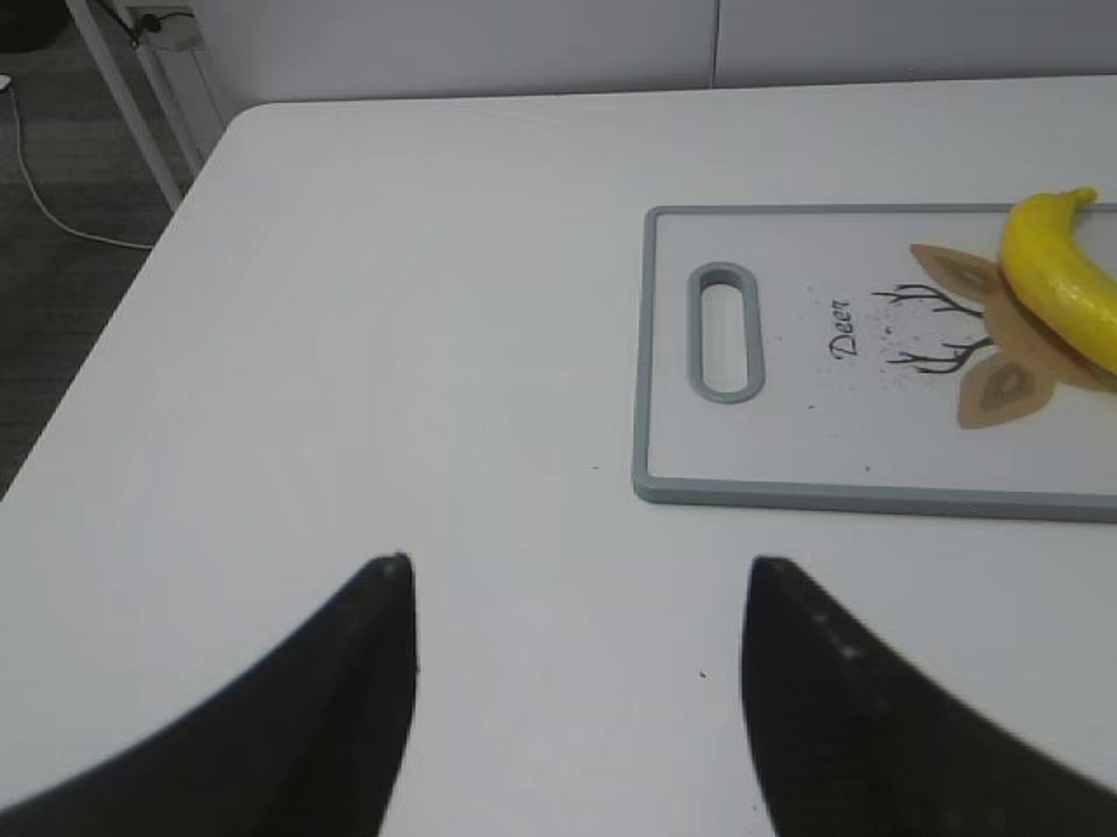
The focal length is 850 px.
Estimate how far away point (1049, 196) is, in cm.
49.7
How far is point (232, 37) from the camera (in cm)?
67.3
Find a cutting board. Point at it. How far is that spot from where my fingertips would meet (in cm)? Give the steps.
Where the fingertips would meet: pixel (579, 624), depth: about 12.0 cm
Cutting board: pixel (768, 454), depth: about 42.3 cm
Ahead = object depth - fingertip depth = 42.3 - 12.0 = 30.3 cm
Right of the fingertips: about 9.9 cm
Down from the fingertips: about -0.2 cm
Total distance = sqrt(ahead^2 + right^2 + down^2) = sqrt(30.3^2 + 9.9^2 + (-0.2)^2) = 31.9 cm
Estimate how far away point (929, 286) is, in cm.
49.2
